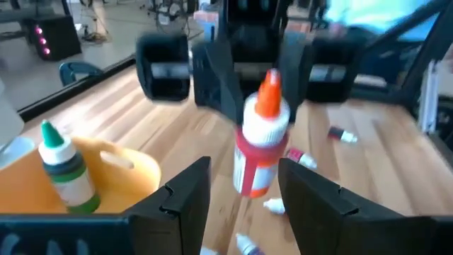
Q1. Check whether the green-capped bottle near (65,166) sits less than 30 cm away from the jaw tips. (Y/N)
A1. Y

